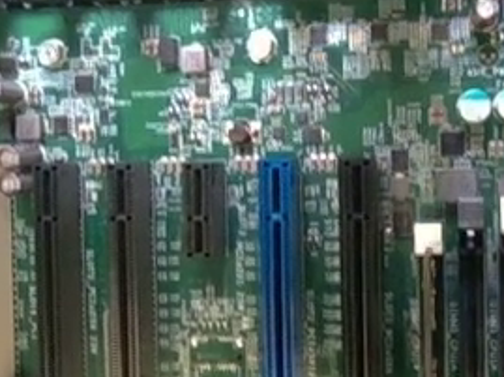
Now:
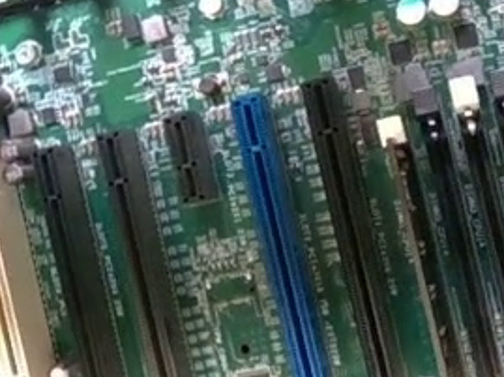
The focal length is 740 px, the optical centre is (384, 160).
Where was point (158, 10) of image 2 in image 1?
[201, 38]
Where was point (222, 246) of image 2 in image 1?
[217, 306]
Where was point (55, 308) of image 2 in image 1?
[26, 329]
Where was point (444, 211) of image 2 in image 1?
[463, 324]
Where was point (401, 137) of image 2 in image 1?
[438, 246]
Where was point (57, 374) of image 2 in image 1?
out of view
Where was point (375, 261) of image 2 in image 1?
[377, 362]
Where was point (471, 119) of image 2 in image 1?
out of view
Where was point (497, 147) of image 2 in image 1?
out of view
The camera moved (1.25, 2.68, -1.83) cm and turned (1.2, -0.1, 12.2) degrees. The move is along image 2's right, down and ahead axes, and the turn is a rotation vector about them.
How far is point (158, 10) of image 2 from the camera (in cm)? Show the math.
Same point in image 1: (201, 38)
Lens distortion: small
With the camera's turn undone = (201, 38) rotated by (-1.2, 0.1, -12.2) degrees = (183, 95)
Parallax in y = 95 − 10 = 85 px
Pixels from centre = 95 − 160 = -65 px
Depth = (focal length × move down − pixels from centre × move ahead) / parallax = (740 × 2.68 − (-65) × (-1.83)) / 85 = (1983.2 − 118.95) / 85 = 1864.25 / 85 = 21.9 cm
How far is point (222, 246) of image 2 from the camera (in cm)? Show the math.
Same point in image 1: (217, 306)
Lens distortion: small
With the camera's turn undone = (217, 306) rotated by (-1.2, 0.1, -12.2) degrees = (254, 354)
Parallax in y = 354 − 246 = 108 px
Pixels from centre = 354 − 160 = 194 px
Depth = (focal length × move down − pixels from centre × move ahead) / parallax = (740 × 2.68 − 194 × (-1.83)) / 108 = (1983.2 − (-355.02)) / 108 = 2338.22 / 108 = 21.7 cm
